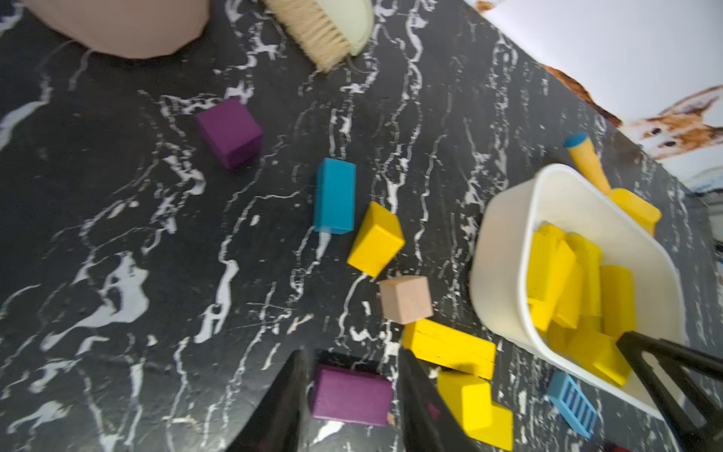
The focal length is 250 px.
To point right at the purple block near x=352, y=394, I need to shift 0.001 metres left and 0.097 metres down.
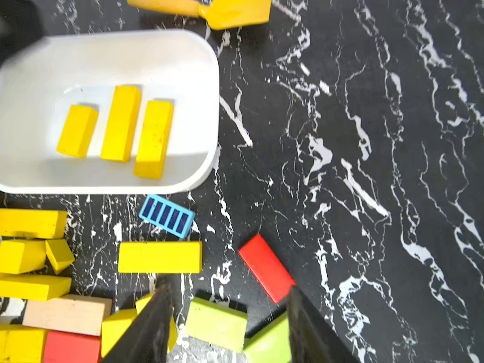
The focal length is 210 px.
To point right at the light green wooden block near x=215, y=322, I need to shift 0.015 metres left and 0.133 metres down.
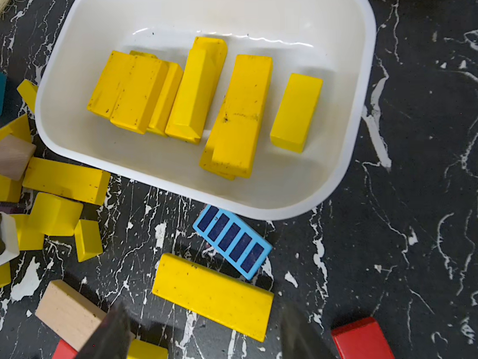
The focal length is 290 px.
To point right at the white tub near x=318, y=7, I need to shift 0.083 metres right and 0.082 metres up.
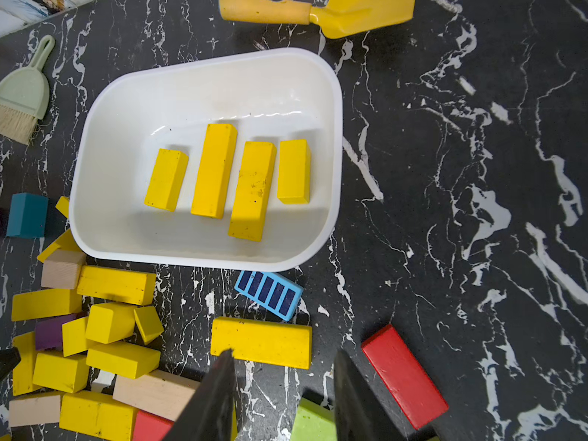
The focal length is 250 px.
To point right at the green block, I need to shift 0.020 metres right and 0.132 metres down.
